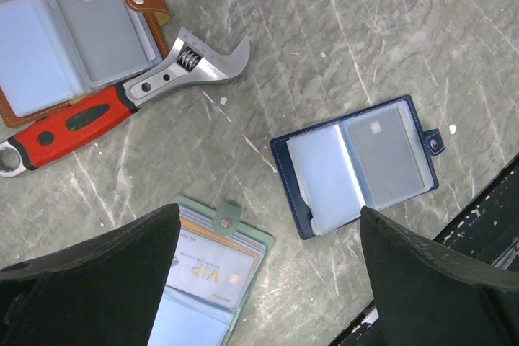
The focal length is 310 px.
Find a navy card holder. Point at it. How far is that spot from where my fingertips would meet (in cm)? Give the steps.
Where the fingertips would meet: pixel (268, 211), depth ≈ 14.9 cm
Navy card holder: pixel (359, 162), depth ≈ 30.5 cm
Ahead = object depth − fingertip depth = 30.5 − 14.9 = 15.6 cm
Right of the fingertips ≈ 8.2 cm
Down from the fingertips ≈ -3.0 cm
Distance = √(ahead² + right² + down²) = √(15.6² + 8.2² + (-3.0)²) = 17.9 cm
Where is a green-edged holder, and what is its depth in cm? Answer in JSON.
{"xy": [207, 281], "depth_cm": 29.1}
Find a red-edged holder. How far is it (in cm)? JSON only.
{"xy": [6, 108], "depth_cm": 27.4}
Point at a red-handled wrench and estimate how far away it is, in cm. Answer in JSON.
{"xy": [114, 101], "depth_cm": 27.8}
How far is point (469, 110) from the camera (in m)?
0.34
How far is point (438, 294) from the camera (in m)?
0.07
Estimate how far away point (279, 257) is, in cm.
31.3
